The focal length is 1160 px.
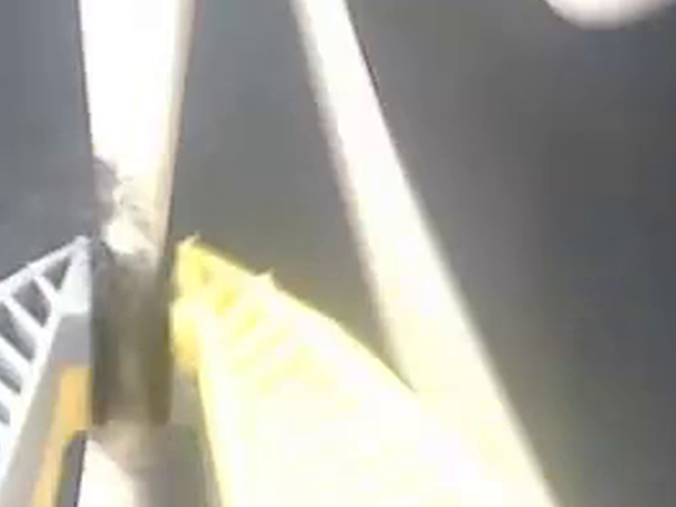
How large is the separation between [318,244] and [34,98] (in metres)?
0.120

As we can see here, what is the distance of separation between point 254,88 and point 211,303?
0.689ft

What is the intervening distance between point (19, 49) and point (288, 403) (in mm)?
295

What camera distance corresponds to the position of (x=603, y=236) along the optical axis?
27.8cm

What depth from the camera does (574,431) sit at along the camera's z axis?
26.7 centimetres

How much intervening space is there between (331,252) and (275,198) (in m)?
0.024

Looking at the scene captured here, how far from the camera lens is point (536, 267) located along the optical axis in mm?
281

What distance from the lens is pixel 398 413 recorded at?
10.7 cm

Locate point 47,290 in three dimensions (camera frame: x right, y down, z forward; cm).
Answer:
(-3.0, 0.4, 11.9)

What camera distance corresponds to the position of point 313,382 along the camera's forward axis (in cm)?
11.2

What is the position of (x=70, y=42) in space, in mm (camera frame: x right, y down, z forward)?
(-86, -68, 367)

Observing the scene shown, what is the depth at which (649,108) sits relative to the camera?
0.931ft

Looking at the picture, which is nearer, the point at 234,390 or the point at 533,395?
the point at 234,390

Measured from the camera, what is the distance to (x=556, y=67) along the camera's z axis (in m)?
0.295

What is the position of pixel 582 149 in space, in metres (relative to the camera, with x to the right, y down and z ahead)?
(0.059, -0.025, 0.287)

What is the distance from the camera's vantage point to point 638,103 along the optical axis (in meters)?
0.285

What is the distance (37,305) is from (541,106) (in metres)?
0.196

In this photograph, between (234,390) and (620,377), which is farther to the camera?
(620,377)

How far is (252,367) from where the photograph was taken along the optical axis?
0.116 metres

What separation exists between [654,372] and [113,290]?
16.2 cm
